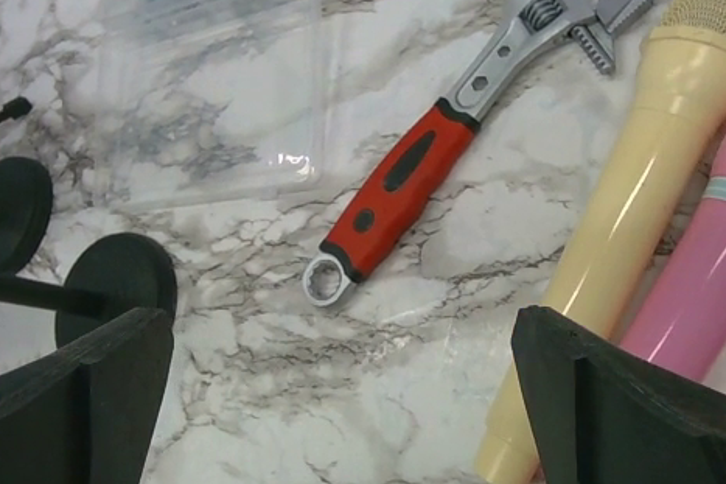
**Suppose an object were set at the exact midpoint of the glossy yellow microphone located at (706, 50) and the wrench located at (546, 13). Would it show up right of the glossy yellow microphone located at (706, 50) in the image? Return JSON.**
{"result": "no"}

**Would a right-to-left scan of this photo reach the wrench located at (546, 13) before the glossy yellow microphone located at (706, 50)? Return JSON.**
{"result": "no"}

